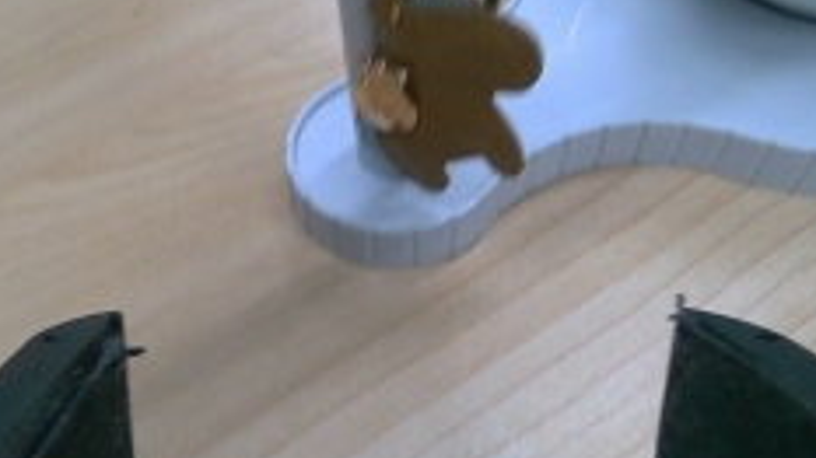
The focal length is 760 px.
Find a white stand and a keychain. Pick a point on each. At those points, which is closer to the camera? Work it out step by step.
White stand: at (695, 78), depth ≈ 20.3 cm
Keychain: at (453, 57), depth ≈ 14.8 cm
Comparison: 14.8 < 20.3
Answer: keychain
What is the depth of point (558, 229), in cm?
19.9
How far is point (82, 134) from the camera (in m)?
0.233
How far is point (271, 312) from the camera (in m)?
0.195
